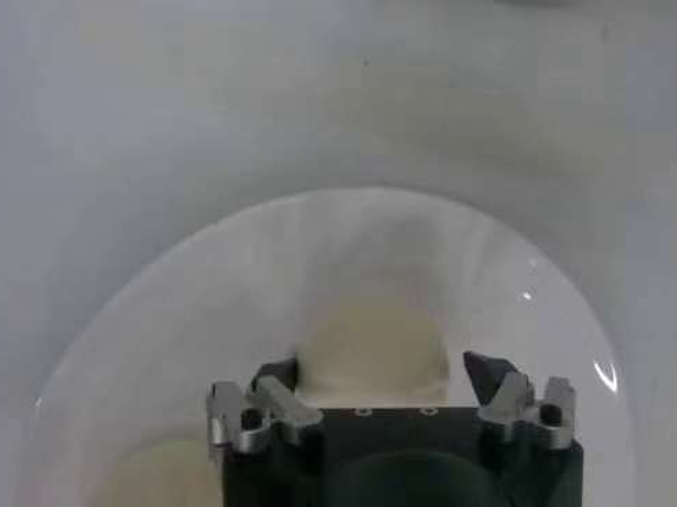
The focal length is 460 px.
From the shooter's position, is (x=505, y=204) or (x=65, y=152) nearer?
(x=65, y=152)

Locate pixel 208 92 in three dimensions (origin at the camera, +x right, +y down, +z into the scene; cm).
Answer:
(-6.3, -7.9, 22.7)

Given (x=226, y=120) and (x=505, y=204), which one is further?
(x=505, y=204)

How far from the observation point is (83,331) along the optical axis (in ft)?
0.651

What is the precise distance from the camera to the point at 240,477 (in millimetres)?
136

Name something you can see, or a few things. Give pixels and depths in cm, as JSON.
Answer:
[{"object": "bun", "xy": [371, 346], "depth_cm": 22.7}]

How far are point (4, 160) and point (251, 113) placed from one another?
0.111m

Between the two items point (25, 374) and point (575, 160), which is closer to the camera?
point (25, 374)

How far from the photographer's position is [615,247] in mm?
273

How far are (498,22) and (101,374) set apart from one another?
27.5 cm

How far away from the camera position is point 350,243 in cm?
22.3

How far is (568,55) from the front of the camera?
26.6 centimetres

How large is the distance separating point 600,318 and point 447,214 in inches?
5.23

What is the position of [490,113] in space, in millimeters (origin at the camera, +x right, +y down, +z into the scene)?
(87, -80, 256)

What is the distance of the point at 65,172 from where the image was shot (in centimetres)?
21.5

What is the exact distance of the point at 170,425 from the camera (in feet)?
0.711

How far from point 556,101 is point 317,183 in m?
0.153

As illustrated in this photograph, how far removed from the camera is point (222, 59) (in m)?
0.228
